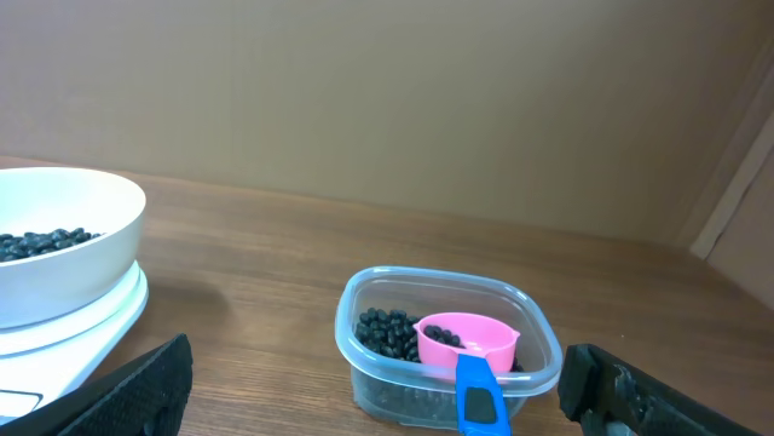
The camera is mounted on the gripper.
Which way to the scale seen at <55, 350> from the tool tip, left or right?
Left
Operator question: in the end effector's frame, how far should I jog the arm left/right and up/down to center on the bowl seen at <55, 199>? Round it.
0.30 meters left, 0.06 meters down
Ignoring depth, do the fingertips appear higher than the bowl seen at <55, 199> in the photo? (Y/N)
N
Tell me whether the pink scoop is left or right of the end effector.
Right
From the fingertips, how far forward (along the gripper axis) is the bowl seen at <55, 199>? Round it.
0.26 meters
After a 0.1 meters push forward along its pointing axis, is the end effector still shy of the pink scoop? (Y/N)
Y
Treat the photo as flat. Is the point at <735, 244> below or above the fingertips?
Above
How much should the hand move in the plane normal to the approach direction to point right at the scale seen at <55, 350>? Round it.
0.23 meters left, 0.13 meters down
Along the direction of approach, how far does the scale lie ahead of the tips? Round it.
0.14 meters
